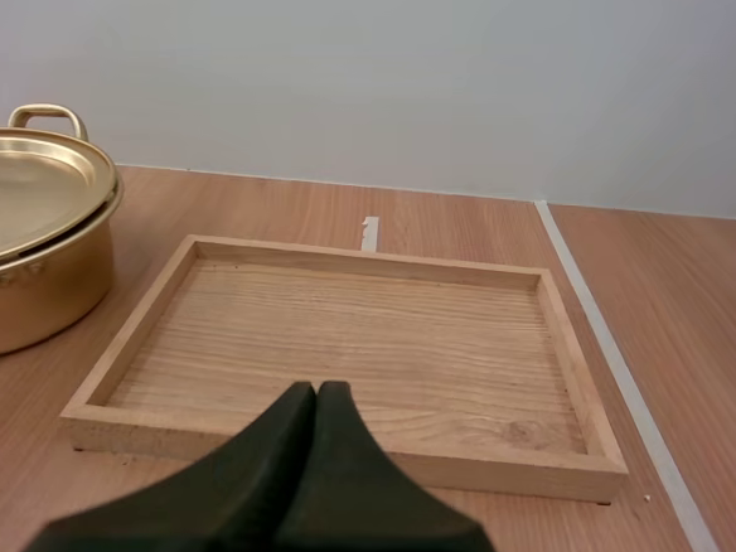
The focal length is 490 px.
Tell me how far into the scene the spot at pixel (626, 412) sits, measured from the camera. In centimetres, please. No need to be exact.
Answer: 28 centimetres
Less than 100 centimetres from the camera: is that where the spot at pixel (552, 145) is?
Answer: Yes
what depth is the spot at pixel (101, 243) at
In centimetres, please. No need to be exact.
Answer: 30 centimetres
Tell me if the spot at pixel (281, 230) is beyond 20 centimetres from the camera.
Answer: Yes
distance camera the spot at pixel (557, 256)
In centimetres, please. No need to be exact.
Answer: 40 centimetres
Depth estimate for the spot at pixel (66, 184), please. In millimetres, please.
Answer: 306 millimetres
